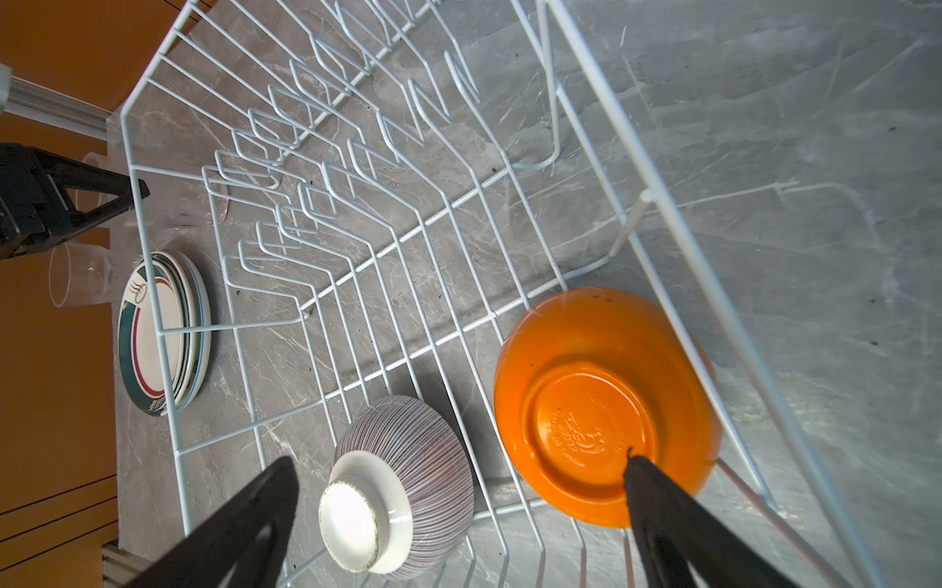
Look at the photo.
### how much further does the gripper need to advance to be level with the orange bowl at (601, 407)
3.9 centimetres.

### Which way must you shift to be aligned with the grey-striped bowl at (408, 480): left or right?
Left.

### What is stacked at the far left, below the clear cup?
a stack of plates

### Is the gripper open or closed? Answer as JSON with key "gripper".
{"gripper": "open"}

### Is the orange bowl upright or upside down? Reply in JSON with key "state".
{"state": "upside down"}

